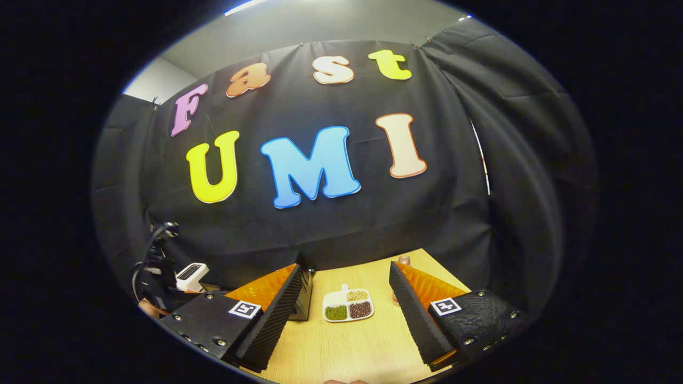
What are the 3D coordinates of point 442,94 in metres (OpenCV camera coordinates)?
(0.463, -0.538, 0.551)

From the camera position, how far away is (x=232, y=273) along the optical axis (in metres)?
0.615

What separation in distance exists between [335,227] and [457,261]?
0.645 metres

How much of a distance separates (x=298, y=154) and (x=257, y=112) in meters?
0.276

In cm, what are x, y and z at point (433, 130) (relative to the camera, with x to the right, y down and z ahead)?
(38.2, -31.3, 59.6)

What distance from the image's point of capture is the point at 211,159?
537 millimetres

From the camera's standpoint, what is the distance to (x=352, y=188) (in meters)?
0.611

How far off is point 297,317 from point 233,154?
26.80 inches

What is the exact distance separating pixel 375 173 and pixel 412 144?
209mm

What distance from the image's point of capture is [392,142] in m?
0.597

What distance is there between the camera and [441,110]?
57.1 cm

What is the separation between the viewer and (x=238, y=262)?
23.98 inches

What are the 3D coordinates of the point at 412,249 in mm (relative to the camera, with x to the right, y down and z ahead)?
(318, 273, 687)

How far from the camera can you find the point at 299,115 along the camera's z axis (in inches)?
21.83

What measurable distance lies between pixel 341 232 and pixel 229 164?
0.540 meters

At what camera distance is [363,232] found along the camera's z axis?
25.53 inches

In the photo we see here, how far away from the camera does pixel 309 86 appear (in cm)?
53.8

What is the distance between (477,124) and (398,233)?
673mm

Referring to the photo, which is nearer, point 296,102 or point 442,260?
point 296,102
